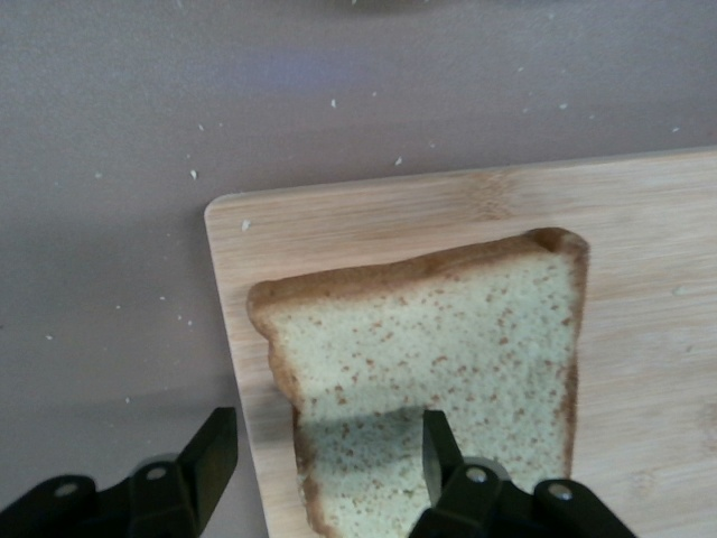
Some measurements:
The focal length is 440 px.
Question: Determine whether the point at (305, 307) is located at a distance greater than 8 cm from the camera. True or false?
Answer: True

Question: Range to the point at (660, 397)? A rough figure will do.
Answer: 19 cm

Question: Say the depth of the point at (202, 314). A rough figure will do.
Answer: 17 cm

Question: From where this photo was taken, how far away is the point at (319, 492)? A rough figure will do.
Answer: 16 cm

Question: What distance separates the point at (319, 492) from the point at (604, 174)? A rough figure will do.
Answer: 16 cm

Question: What is the depth value of the point at (152, 333)? A rough figure will do.
Answer: 17 cm

Question: The point at (660, 397) and the point at (202, 314): distance? A rough figure will do.
Answer: 20 cm

